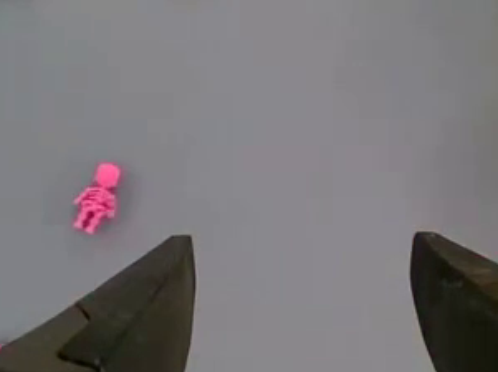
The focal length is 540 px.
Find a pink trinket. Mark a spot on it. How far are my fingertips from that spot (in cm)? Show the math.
Where the fingertips would meet: pixel (304, 270), depth ≈ 10.9 cm
Pink trinket: pixel (96, 200), depth ≈ 25.3 cm
Ahead = object depth - fingertip depth = 25.3 - 10.9 = 14.4 cm
Right of the fingertips ≈ -8.3 cm
Down from the fingertips ≈ -0.8 cm
Distance = sqrt(ahead^2 + right^2 + down^2) = sqrt(14.4^2 + (-8.3)^2 + (-0.8)^2) = 16.6 cm
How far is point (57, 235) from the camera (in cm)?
26.0
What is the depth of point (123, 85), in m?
0.267
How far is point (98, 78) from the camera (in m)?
0.265
